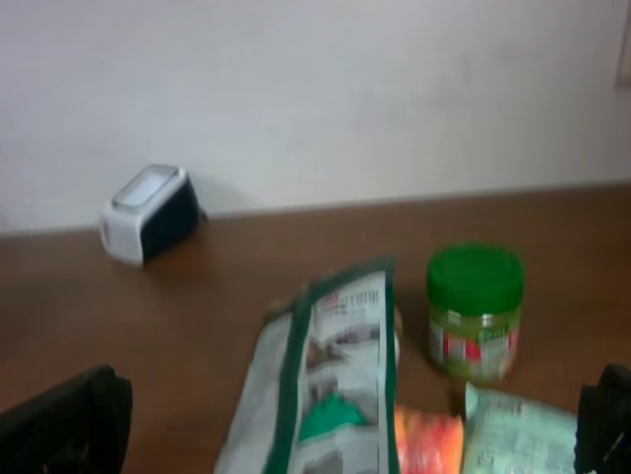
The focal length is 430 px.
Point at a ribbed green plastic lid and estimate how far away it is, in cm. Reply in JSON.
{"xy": [476, 275], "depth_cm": 28.9}
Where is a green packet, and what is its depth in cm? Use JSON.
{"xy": [521, 432], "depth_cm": 23.4}
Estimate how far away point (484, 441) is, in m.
0.234
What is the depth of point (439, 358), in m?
0.318
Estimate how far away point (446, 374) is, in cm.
32.5
